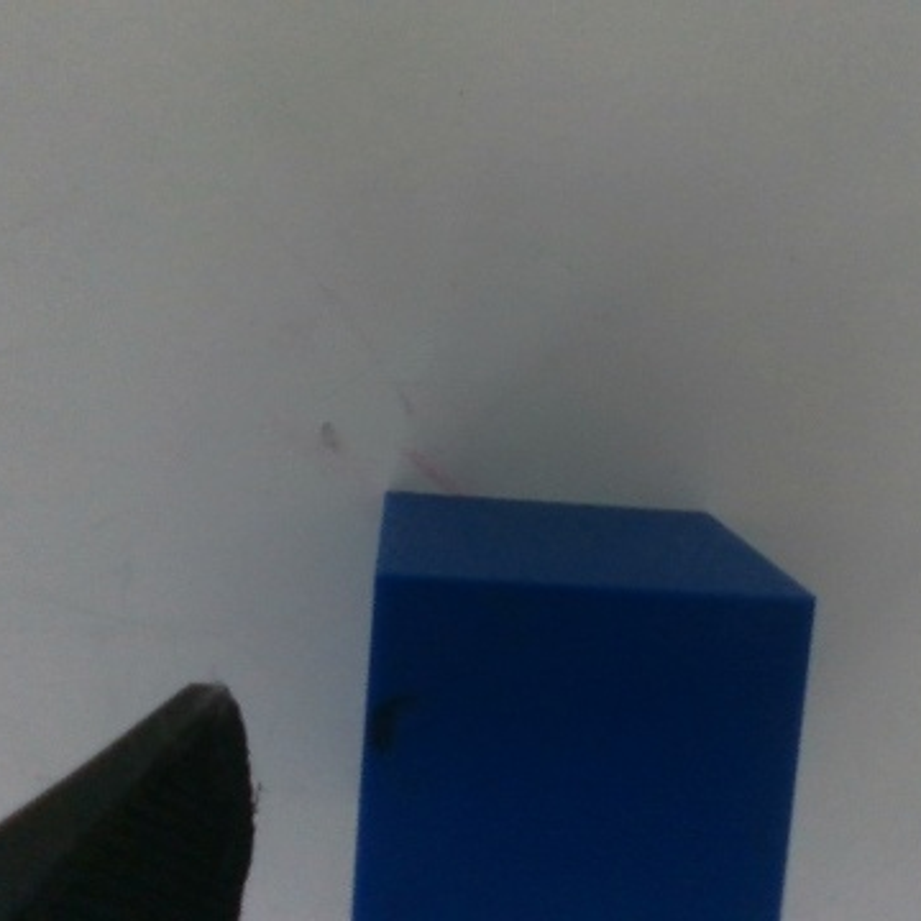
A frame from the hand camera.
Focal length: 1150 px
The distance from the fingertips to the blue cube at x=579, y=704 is 0.4 inches.
